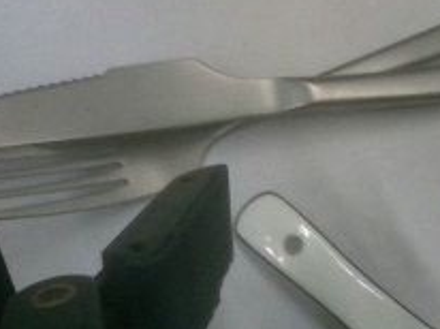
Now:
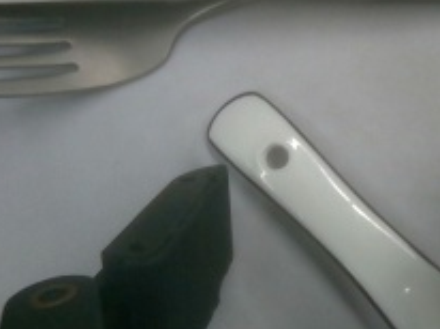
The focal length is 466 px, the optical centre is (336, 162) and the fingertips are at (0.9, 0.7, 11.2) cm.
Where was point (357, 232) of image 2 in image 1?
[362, 302]
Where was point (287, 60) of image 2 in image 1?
[295, 163]
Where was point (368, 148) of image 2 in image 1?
[367, 231]
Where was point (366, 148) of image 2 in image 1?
[365, 231]
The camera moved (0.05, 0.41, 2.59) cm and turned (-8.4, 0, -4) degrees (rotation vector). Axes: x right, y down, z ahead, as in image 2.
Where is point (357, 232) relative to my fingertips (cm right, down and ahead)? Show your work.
Match in image 1: (362, 302)
Lens distortion: small
Without the rotation = (362, 302) rotated by (8.4, 0, 4) degrees = (354, 232)
Shift in x = 354 − 357 = -3 px, too small to triangulate
Depth by eye ≈ 10.8 cm
Right of the camera = (x − centre x) × depth / focal length = (357 − 336) × 10.8 / 466 = 0.5 cm
Down from the camera = (y − centre y) × depth / focal length = (232 − 162) × 10.8 / 466 = 1.6 cm
From the fingertips = (right, down, depth) − fingertips = (0.5, 1.6, 10.8) − (0.9, 0.7, 11.2) = (-0.4, 0.9, -0.4) cm
Between the fingers? yes
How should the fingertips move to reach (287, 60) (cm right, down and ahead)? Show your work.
Match in image 1: (295, 163)
Lens distortion: small
Without the rotation = (295, 163) rotated by (8.4, 0, 4) degrees = (297, 91)
Shift in y = 91 − 60 = 31 px
Pixels from centre = 91 − 162 = -71 px
Depth = (focal length × move down − pixels from centre × move ahead) / shift = (466 × 0.41 − (-71) × 2.59) / 31 = (191.06 − (-183.89)) / 31 = 374.95 / 31 = 12.1 cm
Right of the camera = (x − centre x) × depth / focal length = (287 − 336) × 12.1 / 466 = -1.3 cm
Down from the camera = (y − centre y) × depth / focal length = (60 − 162) × 12.1 / 466 = -2.6 cm
From the fingertips = (right, down, depth) − fingertips = (-1.3, -2.6, 12.1) − (0.9, 0.7, 11.2) = (-2.2, -3.3, 0.9) cm
Between the fingers? no
